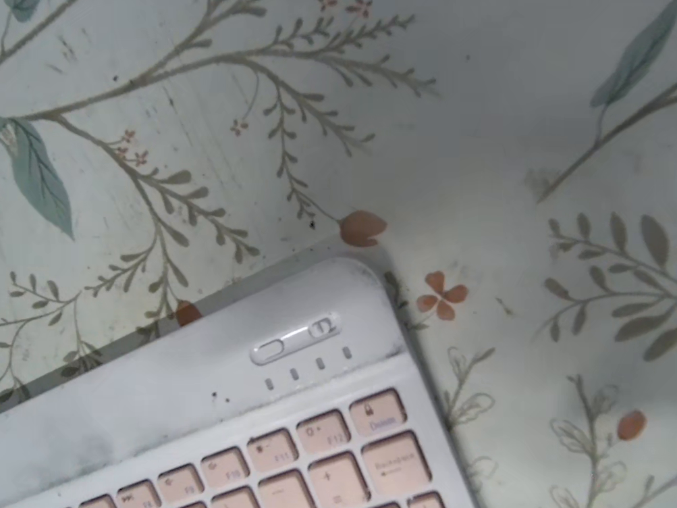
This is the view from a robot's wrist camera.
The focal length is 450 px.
**Can you tell how far the spot at pixel x=623, y=463 is from the camera, in cm? Number only.**
11.0

**Can you tell how far the spot at pixel x=430, y=32 is from the camera, in cm? Number only.**
11.2

**Can you tell how far the spot at pixel x=326, y=350 is from the camera, in cm? Number only.**
12.4

**Can you tell how far the spot at pixel x=543, y=112 is from the camera, in cm? Number only.**
10.7

**Can you tell how far the spot at pixel x=530, y=78 is from the camera, in cm? Number only.**
10.7

**Can you tell how far the spot at pixel x=213, y=200 is from the camera, in cm? Number only.**
12.9

